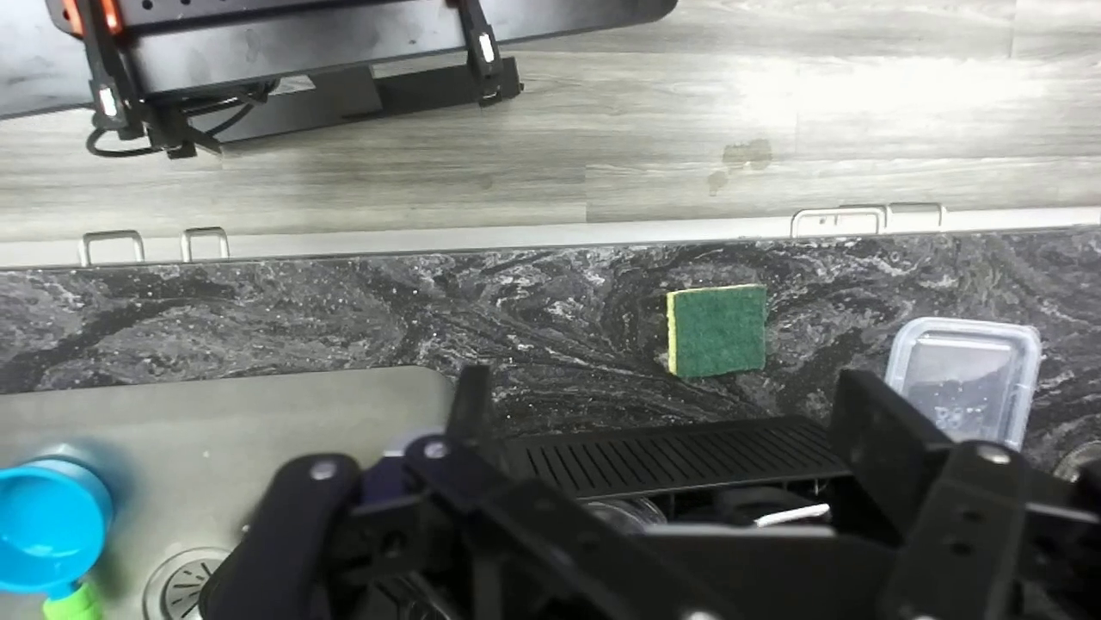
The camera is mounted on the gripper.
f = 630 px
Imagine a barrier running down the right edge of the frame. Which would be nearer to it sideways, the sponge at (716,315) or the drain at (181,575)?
the sponge

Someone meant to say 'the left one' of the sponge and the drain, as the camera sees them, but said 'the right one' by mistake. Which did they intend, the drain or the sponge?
the drain

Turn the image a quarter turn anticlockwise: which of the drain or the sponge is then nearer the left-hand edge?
the sponge

